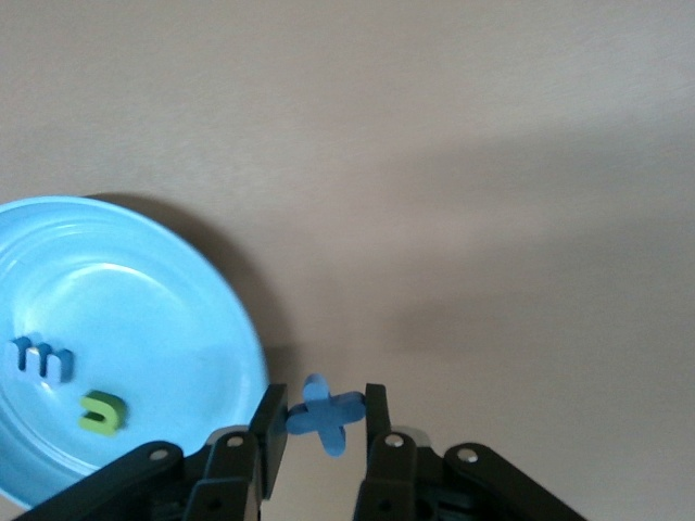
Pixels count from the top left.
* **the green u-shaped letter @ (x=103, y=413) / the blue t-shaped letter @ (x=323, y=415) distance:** 172mm
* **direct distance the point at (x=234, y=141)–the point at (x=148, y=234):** 66mm
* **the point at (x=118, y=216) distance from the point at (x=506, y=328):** 212mm
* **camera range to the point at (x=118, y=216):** 212mm
